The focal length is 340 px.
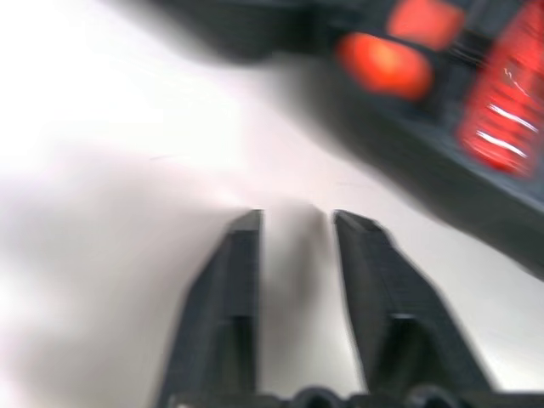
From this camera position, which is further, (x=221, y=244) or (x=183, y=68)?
(x=183, y=68)

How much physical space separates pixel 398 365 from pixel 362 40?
94mm

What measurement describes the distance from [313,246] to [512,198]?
0.06 m

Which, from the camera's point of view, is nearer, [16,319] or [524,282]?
[16,319]

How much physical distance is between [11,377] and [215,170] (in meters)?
0.07

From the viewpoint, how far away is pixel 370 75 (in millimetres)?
104

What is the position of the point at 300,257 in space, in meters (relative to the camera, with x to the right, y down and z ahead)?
(0.009, 0.016, 0.104)

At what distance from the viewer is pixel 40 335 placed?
0.274 feet

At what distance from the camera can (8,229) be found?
3.62 inches

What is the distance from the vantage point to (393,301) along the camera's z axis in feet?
0.21

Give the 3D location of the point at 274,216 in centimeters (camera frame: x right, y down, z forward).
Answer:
(0.1, 0.3, 10.7)

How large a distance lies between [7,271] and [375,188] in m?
0.11

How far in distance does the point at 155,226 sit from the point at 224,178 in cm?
2.6

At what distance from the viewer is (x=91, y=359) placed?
0.268 ft

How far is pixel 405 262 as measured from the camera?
7.2 centimetres

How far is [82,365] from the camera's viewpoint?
8.1 cm

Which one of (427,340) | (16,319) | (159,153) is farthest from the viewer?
(159,153)

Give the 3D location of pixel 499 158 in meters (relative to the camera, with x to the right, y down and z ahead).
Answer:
(0.065, -0.014, 0.095)

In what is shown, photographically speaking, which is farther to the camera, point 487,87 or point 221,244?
point 487,87

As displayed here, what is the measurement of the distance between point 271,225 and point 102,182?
0.05 m

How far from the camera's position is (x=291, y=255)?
103 millimetres

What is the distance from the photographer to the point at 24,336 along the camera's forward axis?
3.26 inches

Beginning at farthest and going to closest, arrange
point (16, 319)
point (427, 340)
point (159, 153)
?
point (159, 153)
point (16, 319)
point (427, 340)
